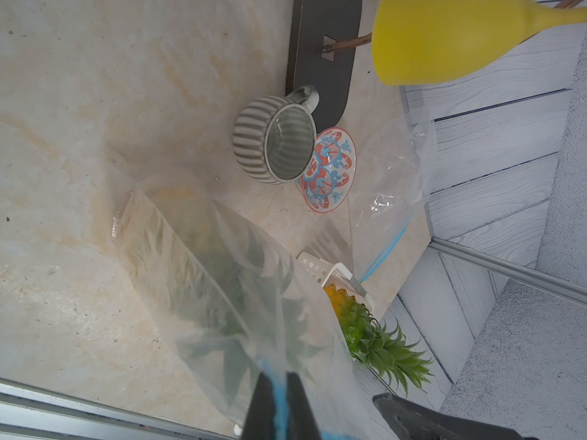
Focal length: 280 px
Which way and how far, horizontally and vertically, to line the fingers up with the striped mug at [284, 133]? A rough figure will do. right by 2 centimeters, up by 2 centimeters
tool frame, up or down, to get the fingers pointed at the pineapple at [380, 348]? down
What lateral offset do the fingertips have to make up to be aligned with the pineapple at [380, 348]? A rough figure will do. right by 17 centimeters
